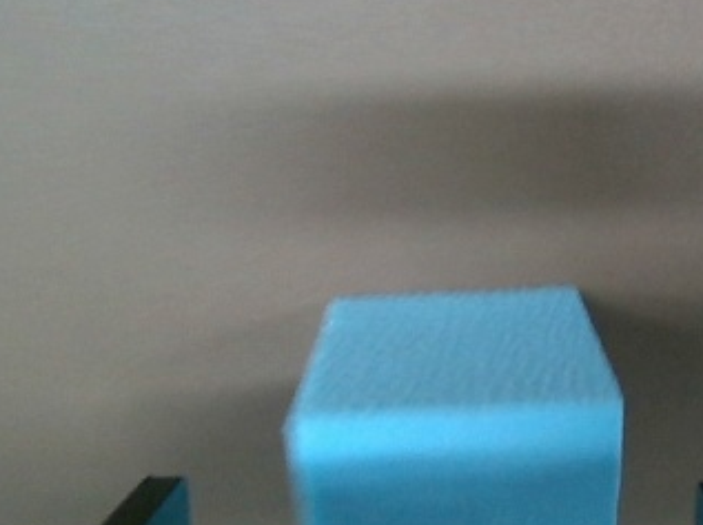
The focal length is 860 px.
> What distance separates pixel (x=402, y=176) from the camera? A rough figure will do.
about 20 centimetres
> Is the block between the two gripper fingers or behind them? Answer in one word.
between
> Pick the nearer of the blue block at (x=455, y=510) and pixel (x=194, y=459).
the blue block at (x=455, y=510)
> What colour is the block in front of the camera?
light blue
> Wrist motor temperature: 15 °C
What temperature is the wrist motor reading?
15 °C
> For this image, determine the depth of pixel (x=222, y=311). A rough figure will do.
about 21 centimetres
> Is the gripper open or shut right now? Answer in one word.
open
